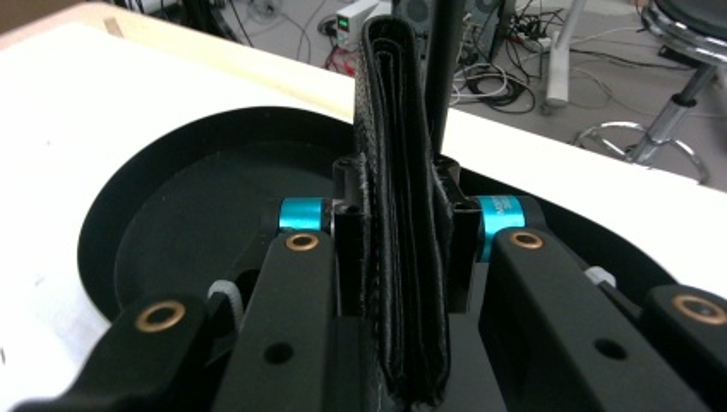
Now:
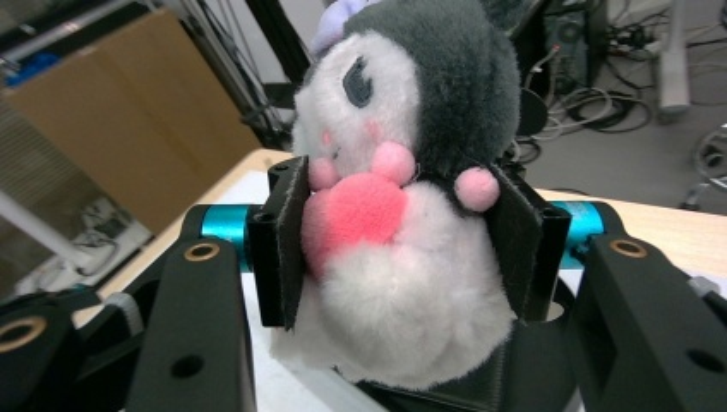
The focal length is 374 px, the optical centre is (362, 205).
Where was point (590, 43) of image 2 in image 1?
[501, 19]
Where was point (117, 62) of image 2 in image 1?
out of view
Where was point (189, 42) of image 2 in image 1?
out of view
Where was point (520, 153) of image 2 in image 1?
hidden
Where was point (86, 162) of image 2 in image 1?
out of view
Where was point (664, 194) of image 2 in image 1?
hidden
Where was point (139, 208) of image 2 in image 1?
out of view
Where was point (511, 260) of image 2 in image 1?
on the gripper
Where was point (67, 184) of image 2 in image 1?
out of view
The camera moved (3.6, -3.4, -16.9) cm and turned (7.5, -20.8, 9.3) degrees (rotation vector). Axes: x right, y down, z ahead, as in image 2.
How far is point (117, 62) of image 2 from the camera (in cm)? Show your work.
Same point in image 1: out of view, so can't triangulate
Estimated depth ≈ 140.8 cm
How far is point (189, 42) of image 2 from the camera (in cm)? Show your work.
Same point in image 1: out of view, so can't triangulate
Estimated depth ≈ 157.7 cm
